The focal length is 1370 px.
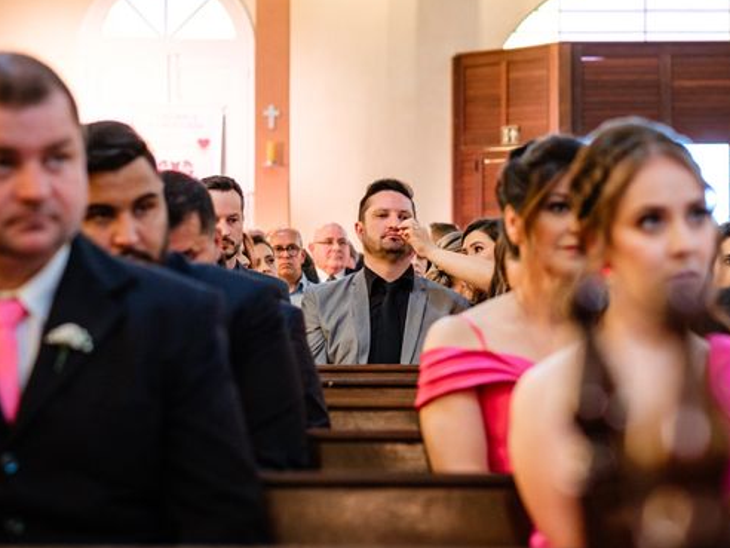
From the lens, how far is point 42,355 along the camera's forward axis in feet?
7.96

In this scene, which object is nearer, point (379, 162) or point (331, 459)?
point (331, 459)

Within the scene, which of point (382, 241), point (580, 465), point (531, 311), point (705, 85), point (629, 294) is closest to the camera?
point (580, 465)

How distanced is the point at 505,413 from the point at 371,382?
6.32ft

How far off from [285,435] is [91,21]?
1116 centimetres

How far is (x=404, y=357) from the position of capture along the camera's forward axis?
6.78 metres

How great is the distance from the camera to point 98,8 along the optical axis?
14.0 m

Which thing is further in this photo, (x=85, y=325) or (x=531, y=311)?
(x=531, y=311)

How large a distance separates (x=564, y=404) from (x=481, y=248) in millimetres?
5153

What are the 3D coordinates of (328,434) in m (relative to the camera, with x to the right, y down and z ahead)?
(-0.10, 0.45, 3.86)

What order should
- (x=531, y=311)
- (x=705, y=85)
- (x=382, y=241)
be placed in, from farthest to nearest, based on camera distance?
(x=705, y=85)
(x=382, y=241)
(x=531, y=311)

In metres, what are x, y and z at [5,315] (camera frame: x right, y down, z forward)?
(-0.65, 0.07, 2.49)

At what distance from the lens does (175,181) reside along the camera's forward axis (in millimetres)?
4220

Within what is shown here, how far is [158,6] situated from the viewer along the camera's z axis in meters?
14.1

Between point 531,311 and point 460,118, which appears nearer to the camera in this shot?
point 531,311

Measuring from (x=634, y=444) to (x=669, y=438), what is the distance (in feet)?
0.16

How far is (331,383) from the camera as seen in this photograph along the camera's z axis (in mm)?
5307

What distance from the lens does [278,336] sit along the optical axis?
3.61 meters

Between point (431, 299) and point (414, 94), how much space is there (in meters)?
7.32

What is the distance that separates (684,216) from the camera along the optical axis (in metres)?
2.59

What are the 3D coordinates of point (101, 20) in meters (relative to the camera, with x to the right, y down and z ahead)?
(-2.68, -2.58, 13.98)

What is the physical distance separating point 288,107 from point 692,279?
11.3 meters

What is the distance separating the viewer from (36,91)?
2512 millimetres
